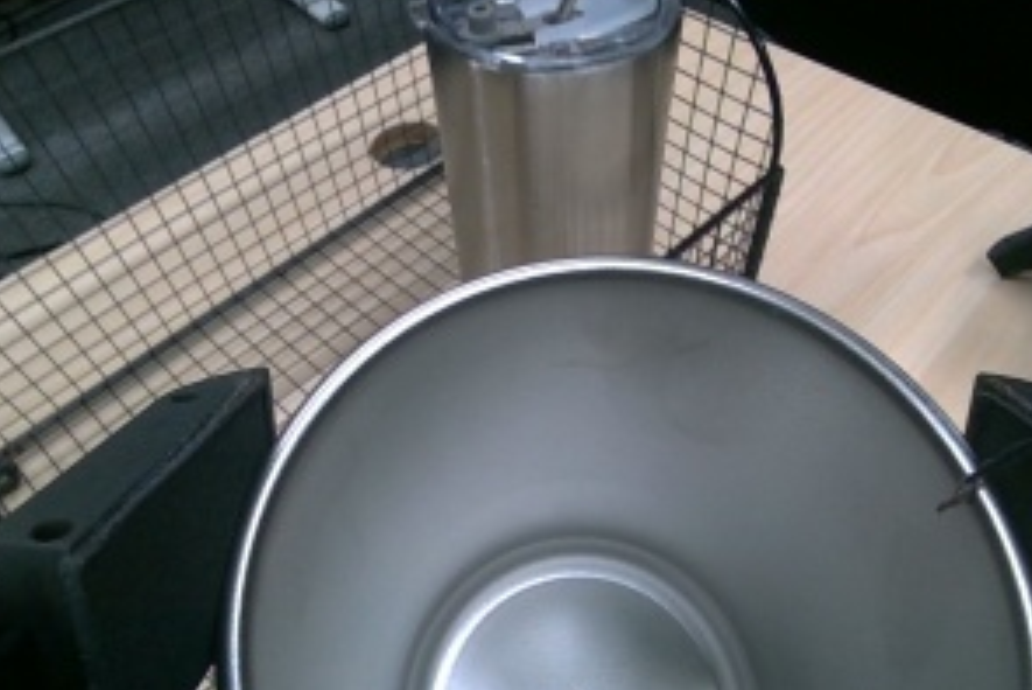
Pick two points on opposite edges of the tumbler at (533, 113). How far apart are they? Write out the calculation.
Physical span ≈ 7.9 cm
Edges: (439, 113), (666, 113)
Span in the image = 666 - 439 = 227 px
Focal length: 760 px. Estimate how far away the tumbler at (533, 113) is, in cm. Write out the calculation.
Depth = focal length × physical span / span in the image = 760 × 7.9 / 227 = 26.4 cm
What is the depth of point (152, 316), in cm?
41.0
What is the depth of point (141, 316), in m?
0.410
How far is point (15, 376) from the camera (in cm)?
38.7
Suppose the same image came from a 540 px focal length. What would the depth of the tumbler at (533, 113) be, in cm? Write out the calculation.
Depth = focal length × physical span / span in the image = 540 × 7.9 / 227 = 18.8 cm
